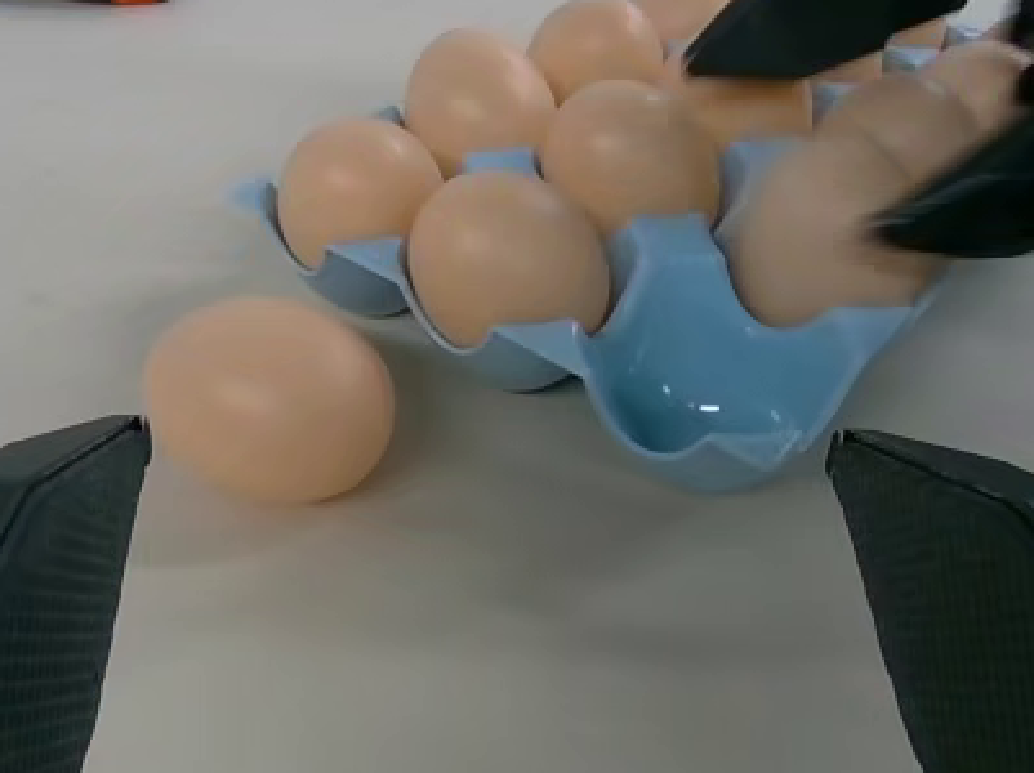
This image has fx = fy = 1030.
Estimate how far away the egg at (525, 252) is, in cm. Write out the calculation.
True size ≈ 4.0 cm
Opposite edges: (408, 268), (602, 242)
Size in pixels = √((602 − 408)² + (268 − 242)²) = 196 px
Distance = focal length × true size ÷ size in pixels = 1030 × 4.0 ÷ 196 = 21.0 cm
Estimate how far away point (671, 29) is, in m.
0.29
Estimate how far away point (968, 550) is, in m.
0.08
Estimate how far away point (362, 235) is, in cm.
23.0
